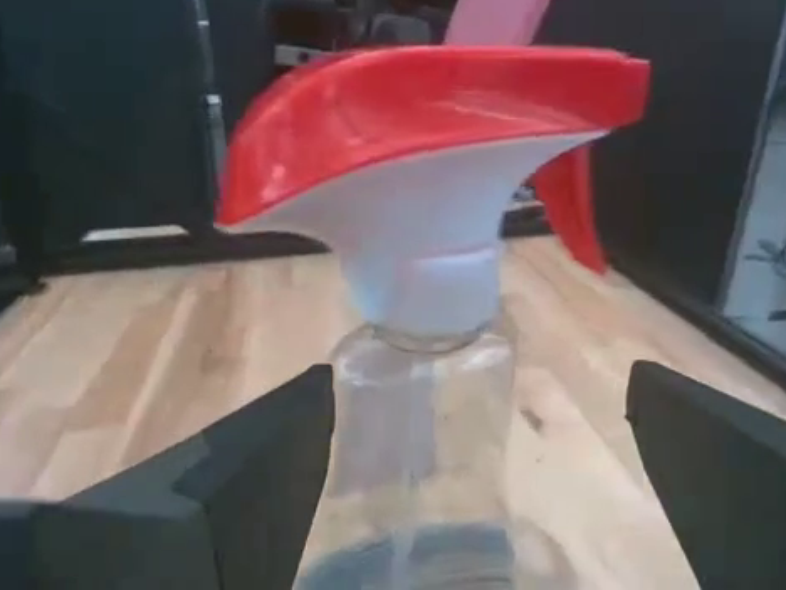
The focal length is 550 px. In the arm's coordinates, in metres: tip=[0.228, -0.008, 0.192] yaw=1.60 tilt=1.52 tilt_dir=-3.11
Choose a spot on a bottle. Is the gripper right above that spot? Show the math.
Bottle: pixel (420, 288)
Going straight down, the gripper lands: below the picture
Error right in the picture: about -0.012 m
Error up in the picture: about 0.022 m
Picture right, in the arm's axes = (cos(yaw), sin(yaw)) = (cos(1.60), sin(1.60)) = (-0.029, 1.000)
Picture up, in the arm's axes = (-sin(yaw), cos(yaw)) = (-1.000, -0.029)
Move = error right * picture right + error up * picture up = -0.012 * (-0.029, 1.000) + 0.022 * (-1.000, -0.029) = (-0.022, -0.013) m
Goal = tip + move = (0.228, -0.008) + (-0.022, -0.013) = (0.206, -0.021) m
Length of the move = sqrt((-0.022)^2 + (-0.013)^2) = 0.026 m
Lined up (within 0.02 m)? 0.026 >= 0.02, so no
